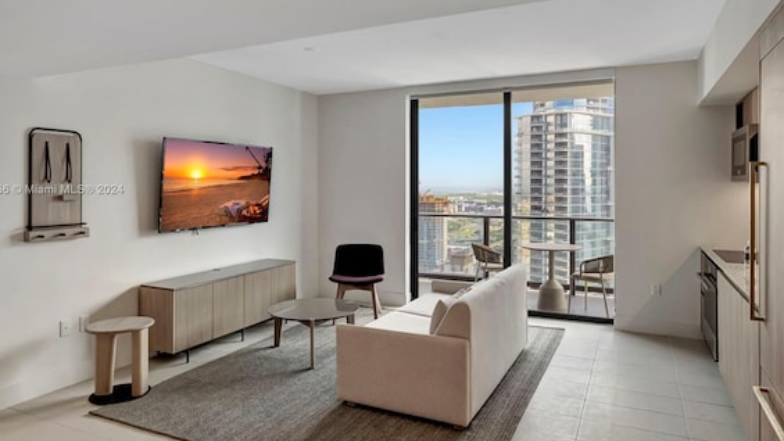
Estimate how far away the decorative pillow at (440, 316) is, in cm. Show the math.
Edge pixels: (451, 296), (429, 333)
Physical span ≈ 27.4 cm
Span in pixels = √((451 − 429)² + (333 − 296)²) = 43 px
Focal length ≈ 490 px
Depth = focal length × physical span ÷ span in pixels = 490 × 27.4 ÷ 43 = 312.2 cm
